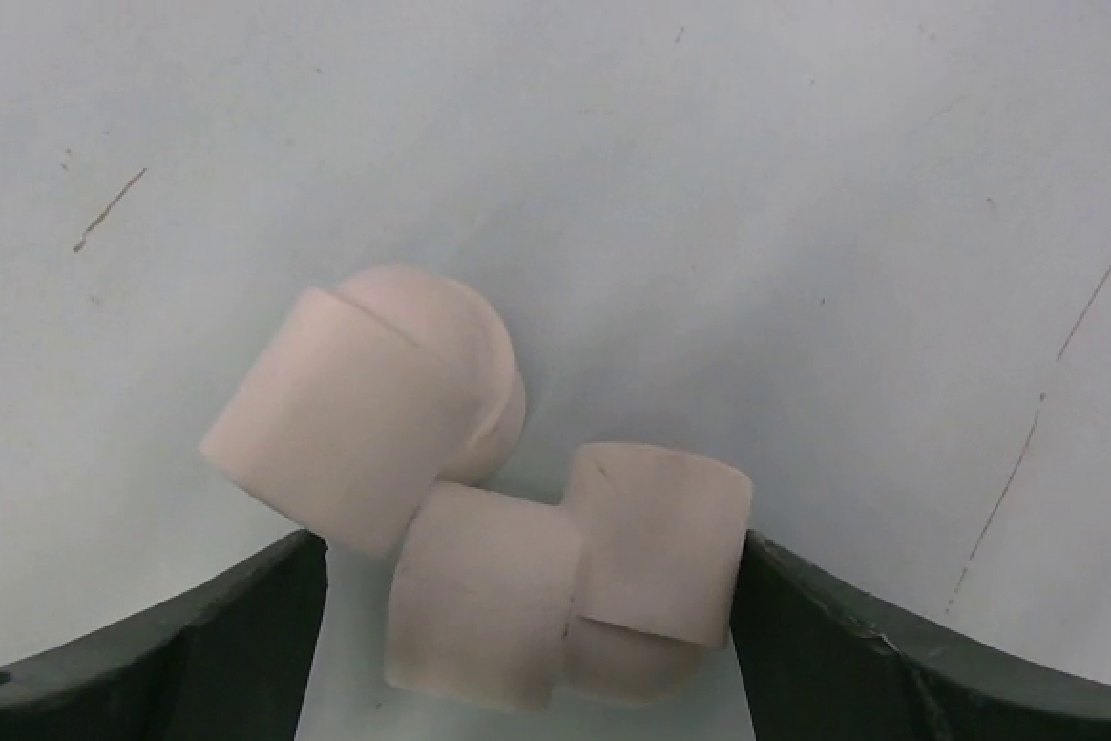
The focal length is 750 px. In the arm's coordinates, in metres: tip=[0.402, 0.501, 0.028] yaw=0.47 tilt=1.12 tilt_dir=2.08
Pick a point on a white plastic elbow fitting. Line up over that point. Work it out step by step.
White plastic elbow fitting: pixel (388, 390)
Where the gripper would land: (523, 547)
Error right in the image ≈ -0.015 m
Error up in the image ≈ 0.019 m
Image right, in the arm's axes = (cos(yaw), sin(yaw)) = (cos(0.47), sin(0.47)) = (0.892, 0.453)
Image up, in the arm's axes = (-sin(yaw), cos(yaw)) = (-0.453, 0.892)
Move = error right × image right + error up × image up = -0.015 × (0.892, 0.453) + 0.019 × (-0.453, 0.892) = (-0.022, 0.010) m
New position = tip + move = (0.402, 0.501) + (-0.022, 0.010) = (0.380, 0.511) m
Length of the move = √((-0.022)² + 0.010²) = 0.024 m
Lined up before moving (within 0.02 m)? 0.024 ≥ 0.02, so no
